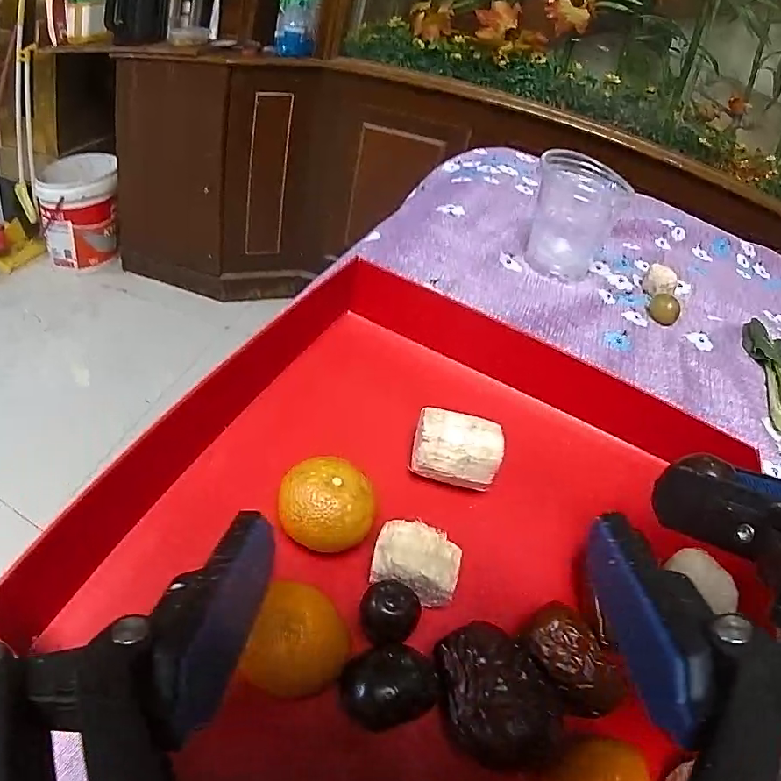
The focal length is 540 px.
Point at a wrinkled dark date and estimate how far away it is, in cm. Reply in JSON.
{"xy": [500, 700], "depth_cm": 12.8}
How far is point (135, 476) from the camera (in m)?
0.153
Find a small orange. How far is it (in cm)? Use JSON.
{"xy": [300, 642], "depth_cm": 13.0}
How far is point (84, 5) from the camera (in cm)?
105.5
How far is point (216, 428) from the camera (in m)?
0.196
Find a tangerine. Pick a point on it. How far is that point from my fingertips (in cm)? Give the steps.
Where the fingertips would meet: at (431, 516), depth ≈ 13.1 cm
Tangerine: at (324, 495), depth ≈ 16.5 cm
Forward = object depth − fingertip depth = 16.5 − 13.1 = 3.4 cm
Right of the fingertips ≈ -3.4 cm
Down from the fingertips ≈ 0.3 cm
Distance = √(forward² + right² + down²) = √(3.4² + (-3.4)² + 0.3²) = 4.8 cm
